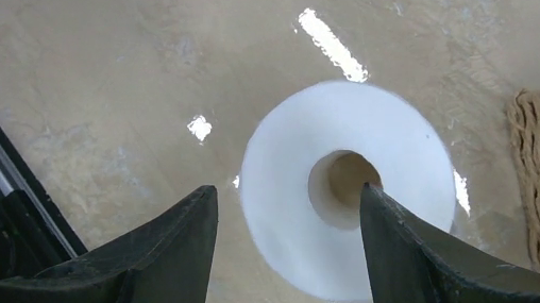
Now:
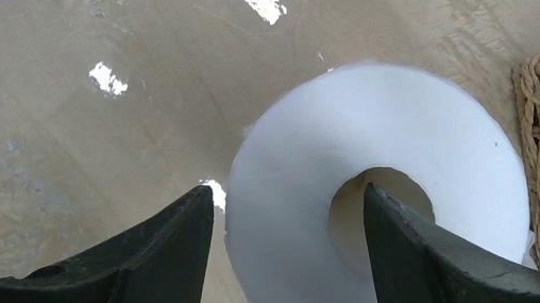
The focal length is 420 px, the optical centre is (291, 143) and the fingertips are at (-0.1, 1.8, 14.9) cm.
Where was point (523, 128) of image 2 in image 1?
[514, 152]
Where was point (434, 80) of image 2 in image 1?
[390, 95]
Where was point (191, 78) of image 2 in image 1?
[247, 107]
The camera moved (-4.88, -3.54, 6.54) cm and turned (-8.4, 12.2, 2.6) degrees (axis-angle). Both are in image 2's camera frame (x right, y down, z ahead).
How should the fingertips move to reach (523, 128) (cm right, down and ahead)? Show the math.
Same point in image 1: (514, 152)
Lens distortion: small
With the camera's turn undone = (514, 152) rotated by (8.4, -12.2, -2.6) degrees = (410, 84)
Disparity in x = 410 - 523 = -113 px
Pixels from centre = 410 - 291 = 119 px
Depth = (focal length * move right - pixels from centre * move ahead) / disparity = (420 * (-4.88) - 119 * 6.54) / (-113) = (-2049.6 - 778.26) / (-113) = -2827.86 / (-113) = 25.0 cm
Right of the camera: about 14.0 cm
Down from the camera: about -0.9 cm
Offset = (right, down, depth) - fingertips = (14.0, -0.9, 25.0) - (-0.1, 1.8, 14.9) = (14.1, -2.7, 10.1) cm
Would closing now pinch that exact spot? no
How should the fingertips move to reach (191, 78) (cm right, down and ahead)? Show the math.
Same point in image 1: (247, 107)
Lens distortion: small
With the camera's turn undone = (247, 107) rotated by (8.4, -12.2, -2.6) degrees = (147, 45)
Disparity in x = 147 - 191 = -44 px
Pixels from centre = 147 - 291 = -144 px
Depth = (focal length * move right - pixels from centre * move ahead) / disparity = (420 * (-4.88) - (-144) * 6.54) / (-44) = (-2049.6 - (-941.76)) / (-44) = -1107.84 / (-44) = 25.2 cm
Right of the camera = (x - centre x) * depth / focal length = (191 - 291) * 25.2 / 420 = -6.0 cm
Down from the camera = (y - centre y) * depth / focal length = (78 - 143) * 25.2 / 420 = -3.9 cm
Offset = (right, down, depth) - fingertips = (-6.0, -3.9, 25.2) - (-0.1, 1.8, 14.9) = (-5.9, -5.7, 10.3) cm
Would closing now pinch that exact spot? no
